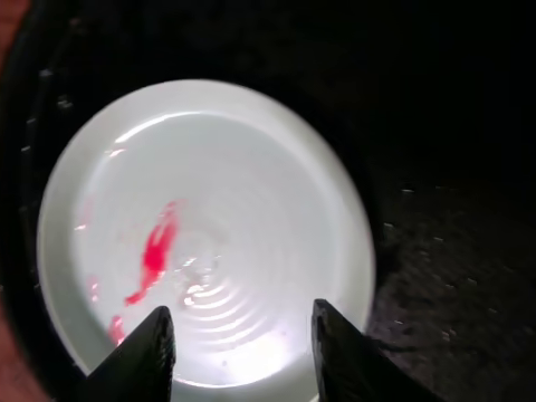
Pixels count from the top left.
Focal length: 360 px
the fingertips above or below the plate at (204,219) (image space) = Below.
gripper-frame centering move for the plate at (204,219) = Left 0.6 inches; down 0.9 inches.
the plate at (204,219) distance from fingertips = 4.4 inches.
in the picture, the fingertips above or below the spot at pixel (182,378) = Above.
